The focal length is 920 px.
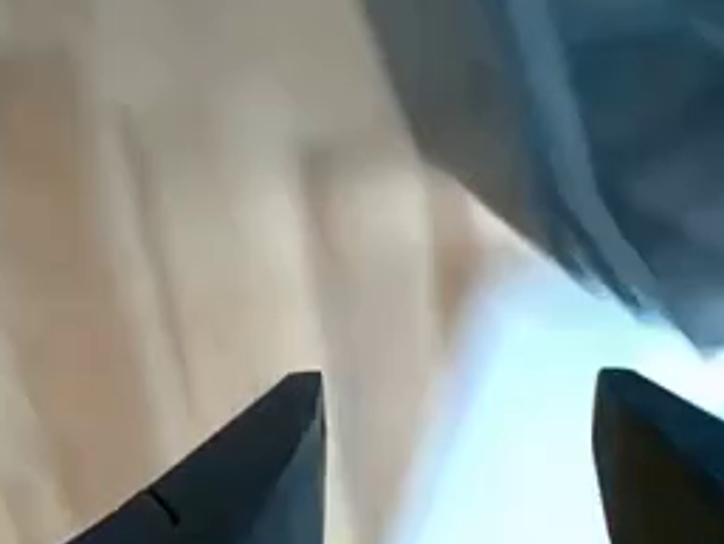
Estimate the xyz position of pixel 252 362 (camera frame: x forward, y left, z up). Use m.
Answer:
(0.298, 0.035, -0.029)

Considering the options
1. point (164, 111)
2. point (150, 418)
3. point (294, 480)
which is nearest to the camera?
point (294, 480)

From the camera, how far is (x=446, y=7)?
28.5cm

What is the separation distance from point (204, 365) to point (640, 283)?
137 mm

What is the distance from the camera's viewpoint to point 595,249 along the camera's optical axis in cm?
21.9

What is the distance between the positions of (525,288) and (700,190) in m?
0.091

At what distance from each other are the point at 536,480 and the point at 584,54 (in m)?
0.176

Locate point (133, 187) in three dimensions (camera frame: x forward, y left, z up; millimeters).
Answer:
(260, 64, 24)

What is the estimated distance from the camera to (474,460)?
0.358 metres

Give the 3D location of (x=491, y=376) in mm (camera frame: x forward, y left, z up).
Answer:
(346, -49, -39)

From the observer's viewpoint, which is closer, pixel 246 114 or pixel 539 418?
pixel 246 114

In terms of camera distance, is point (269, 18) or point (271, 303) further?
point (271, 303)

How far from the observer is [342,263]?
0.299 meters

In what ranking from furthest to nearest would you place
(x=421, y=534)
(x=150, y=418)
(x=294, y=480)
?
(x=421, y=534)
(x=150, y=418)
(x=294, y=480)

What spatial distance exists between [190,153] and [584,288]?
16.6 cm

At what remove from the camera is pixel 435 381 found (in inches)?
13.20

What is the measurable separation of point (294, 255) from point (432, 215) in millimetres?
51

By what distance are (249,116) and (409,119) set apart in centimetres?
5.4

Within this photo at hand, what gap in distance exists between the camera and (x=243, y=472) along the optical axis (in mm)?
78

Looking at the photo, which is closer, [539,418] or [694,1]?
[694,1]

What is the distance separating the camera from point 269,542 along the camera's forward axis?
7.2 cm

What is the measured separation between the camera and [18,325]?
0.259 metres

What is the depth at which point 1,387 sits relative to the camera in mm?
263
